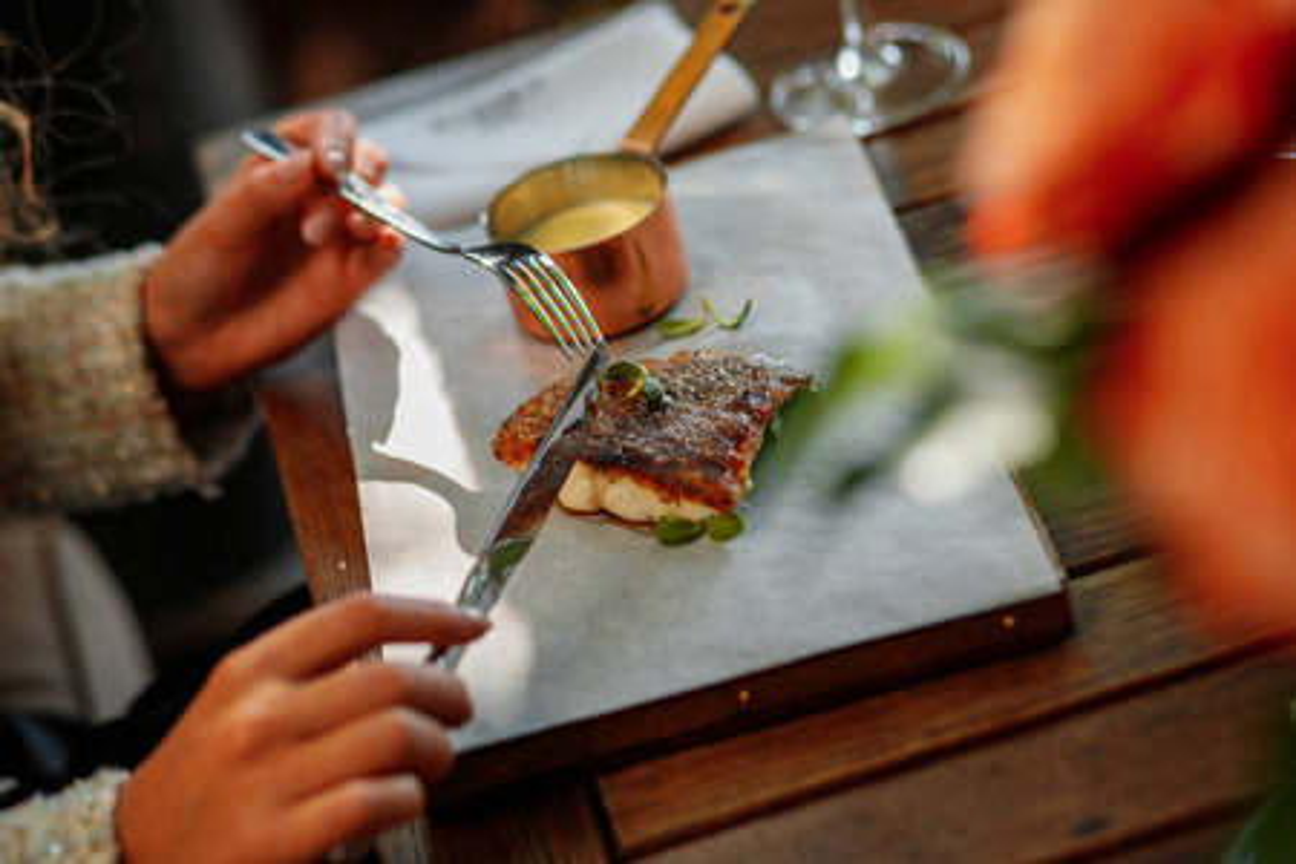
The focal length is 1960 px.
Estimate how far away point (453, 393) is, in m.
0.947
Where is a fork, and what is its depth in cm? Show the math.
Position in the image: (491, 257)
Endpoints: (246, 131), (600, 332)
Size in pixels = √((600 − 246)² + (332 − 131)²) = 407 px
Real size ≈ 19.3 cm
Depth = focal length × real size / size in pixels = 1960 × 19.3 / 407 = 92.9 cm
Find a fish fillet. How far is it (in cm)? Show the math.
Position in the image: (666, 436)
Endpoints: (508, 465), (807, 384)
Size in pixels = √((807 − 508)² + (465 − 384)²) = 310 px
Real size ≈ 13.3 cm
Depth = focal length × real size / size in pixels = 1960 × 13.3 / 310 = 84.1 cm
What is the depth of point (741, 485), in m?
0.823
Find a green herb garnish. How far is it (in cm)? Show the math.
Position in the image: (701, 321)
Endpoints: (658, 329), (750, 309)
Size in pixels = √((750 − 658)² + (329 − 309)²) = 94 px
Real size ≈ 4.6 cm
Depth = focal length × real size / size in pixels = 1960 × 4.6 / 94 = 95.9 cm
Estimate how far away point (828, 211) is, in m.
1.004
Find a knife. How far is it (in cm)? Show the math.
Position in the image: (531, 499)
Endpoints: (442, 666), (606, 347)
Size in pixels = √((606 − 442)² + (666 − 347)²) = 359 px
Real size ≈ 14.5 cm
Depth = focal length × real size / size in pixels = 1960 × 14.5 / 359 = 79.2 cm
